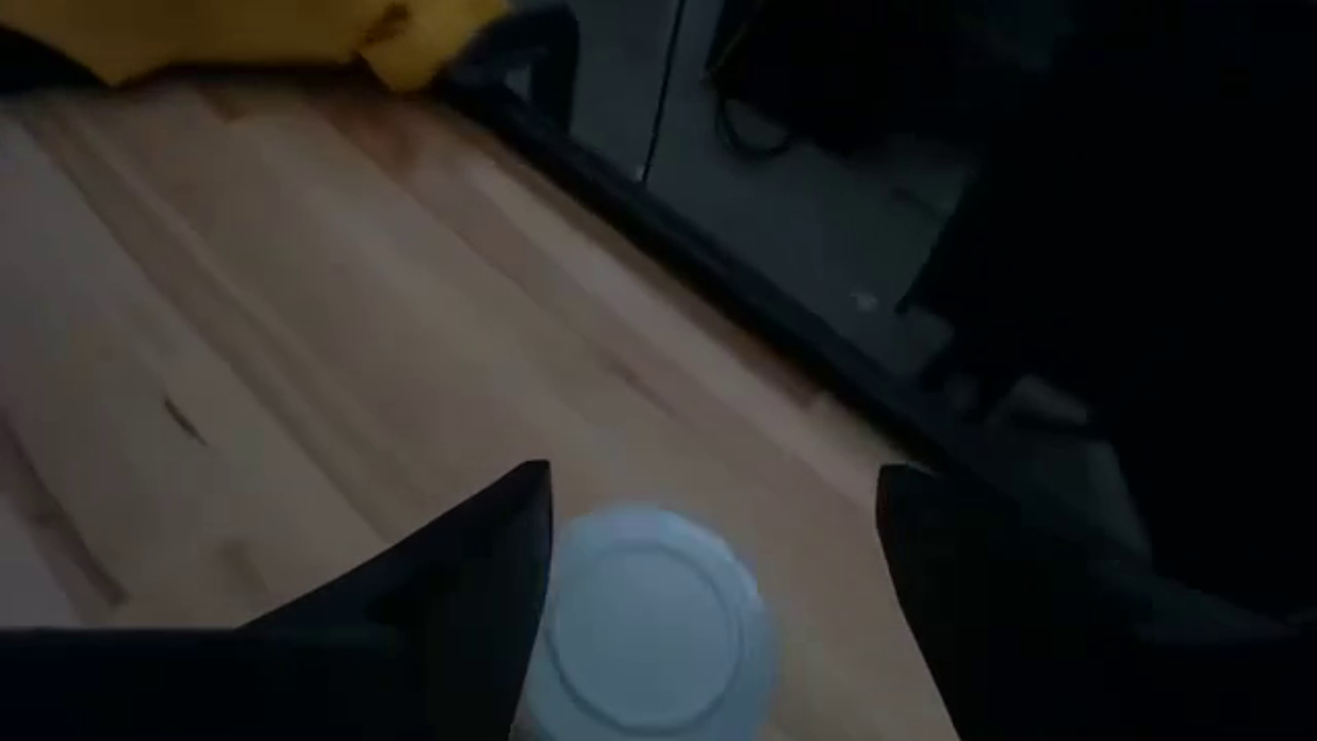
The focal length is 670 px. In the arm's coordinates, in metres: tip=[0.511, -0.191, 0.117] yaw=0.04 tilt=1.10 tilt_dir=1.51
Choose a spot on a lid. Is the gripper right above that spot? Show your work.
Lid: pixel (649, 620)
Where the gripper would land: (700, 538)
Error right in the picture ≈ -0.010 m
Error up in the picture ≈ -0.016 m
Picture right, in the arm's axes = (cos(yaw), sin(yaw)) = (cos(0.04), sin(0.04)) = (0.999, 0.040)
Picture up, in the arm's axes = (-sin(yaw), cos(yaw)) = (-0.040, 0.999)
Move = error right · picture right + error up · picture up = -0.010 · (0.999, 0.040) + (-0.016) · (-0.040, 0.999) = (-0.009, -0.016) m
New position = tip + move = (0.511, -0.191) + (-0.009, -0.016) = (0.502, -0.207) m
Distance to move = √((-0.009)² + (-0.016)²) = 0.018 m
Lined up (within 0.02 m)? 0.018 < 0.02, so yes
